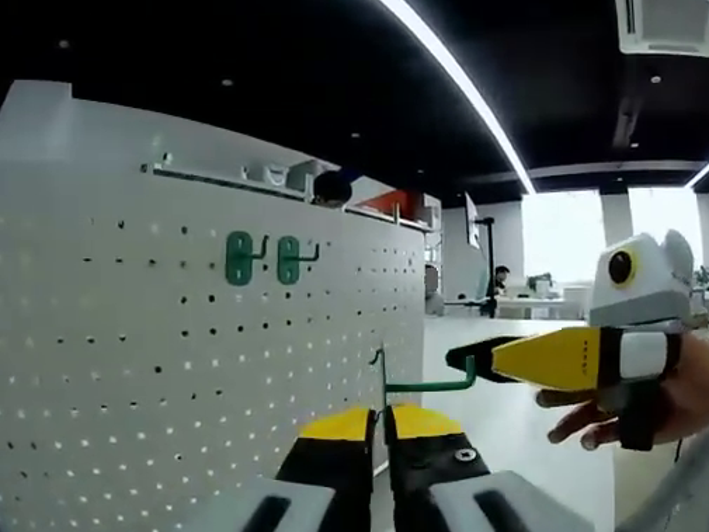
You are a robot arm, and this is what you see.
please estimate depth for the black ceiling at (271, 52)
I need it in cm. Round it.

Around 186 cm.

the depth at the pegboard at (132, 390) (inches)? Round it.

Approximately 6 in.

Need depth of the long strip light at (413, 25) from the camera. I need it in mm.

It's 1424 mm away.

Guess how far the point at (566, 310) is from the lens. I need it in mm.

It's 2856 mm away.

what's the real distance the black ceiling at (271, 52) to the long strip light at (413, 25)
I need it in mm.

Roughly 1139 mm.

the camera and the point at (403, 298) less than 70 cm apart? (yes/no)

yes

